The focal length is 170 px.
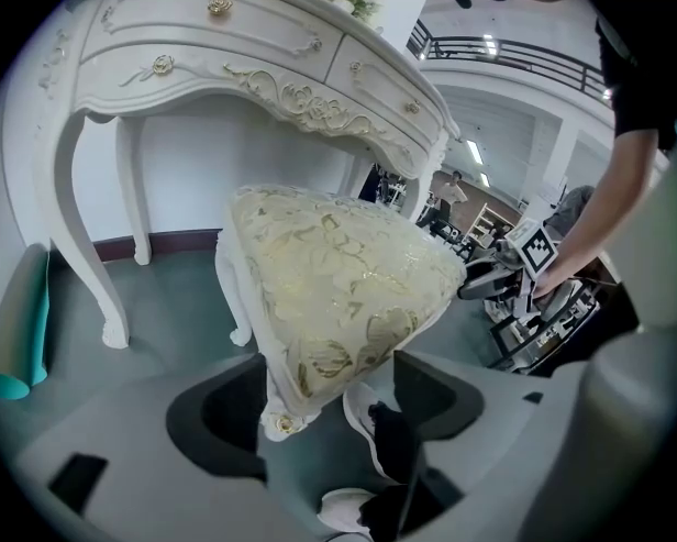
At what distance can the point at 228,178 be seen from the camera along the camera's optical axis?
509 millimetres

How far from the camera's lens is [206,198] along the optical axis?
0.50 m

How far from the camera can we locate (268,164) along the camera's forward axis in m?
0.56

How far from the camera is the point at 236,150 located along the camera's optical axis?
0.46 meters

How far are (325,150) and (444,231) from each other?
292.8 centimetres

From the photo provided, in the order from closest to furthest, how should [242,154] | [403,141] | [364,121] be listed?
[364,121] → [403,141] → [242,154]

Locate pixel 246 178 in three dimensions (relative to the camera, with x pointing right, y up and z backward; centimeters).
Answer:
(-35.6, 36.6, -55.1)

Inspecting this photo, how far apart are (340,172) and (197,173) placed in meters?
0.62

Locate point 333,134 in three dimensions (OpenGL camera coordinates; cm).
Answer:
(-0.7, 26.9, -27.4)

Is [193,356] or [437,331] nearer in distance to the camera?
[193,356]

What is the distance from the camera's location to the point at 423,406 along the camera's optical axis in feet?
0.19

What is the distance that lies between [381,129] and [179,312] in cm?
76.3

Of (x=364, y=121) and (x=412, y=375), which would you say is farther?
(x=364, y=121)

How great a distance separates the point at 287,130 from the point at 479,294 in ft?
2.48

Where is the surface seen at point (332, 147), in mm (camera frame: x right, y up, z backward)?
(-23, 553, -646)

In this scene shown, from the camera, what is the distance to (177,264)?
0.51m

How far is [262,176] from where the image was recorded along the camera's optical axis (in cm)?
57.9

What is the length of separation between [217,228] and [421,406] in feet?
2.71

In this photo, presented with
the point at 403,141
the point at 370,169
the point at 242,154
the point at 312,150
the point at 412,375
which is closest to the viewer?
the point at 412,375

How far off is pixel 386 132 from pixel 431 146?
181mm

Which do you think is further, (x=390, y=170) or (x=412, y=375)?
(x=390, y=170)

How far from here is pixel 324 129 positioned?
25.5cm

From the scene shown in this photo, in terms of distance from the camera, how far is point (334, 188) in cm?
81.3
